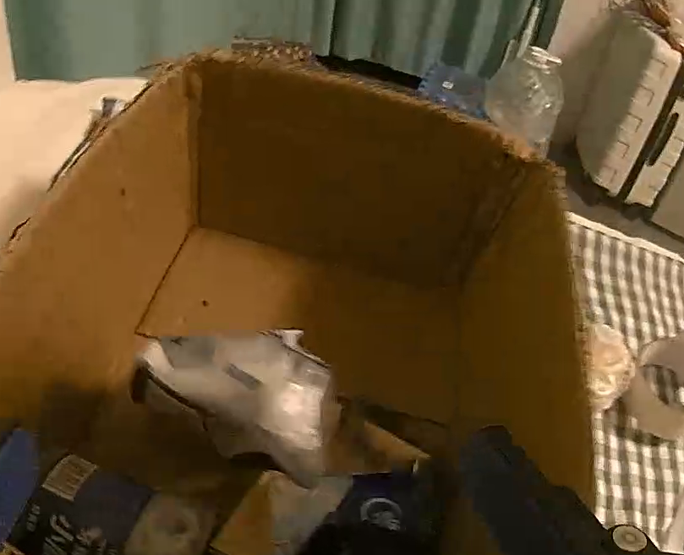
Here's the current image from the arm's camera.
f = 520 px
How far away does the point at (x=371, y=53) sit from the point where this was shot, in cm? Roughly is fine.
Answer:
196 centimetres.
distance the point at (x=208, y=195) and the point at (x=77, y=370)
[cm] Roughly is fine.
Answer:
16 centimetres.
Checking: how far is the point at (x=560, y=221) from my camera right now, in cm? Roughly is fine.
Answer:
24 centimetres.
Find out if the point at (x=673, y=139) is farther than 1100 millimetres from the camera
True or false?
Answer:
True.
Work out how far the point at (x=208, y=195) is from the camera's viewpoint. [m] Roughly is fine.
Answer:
0.34 metres.
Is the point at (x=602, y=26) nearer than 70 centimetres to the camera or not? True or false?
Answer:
False.
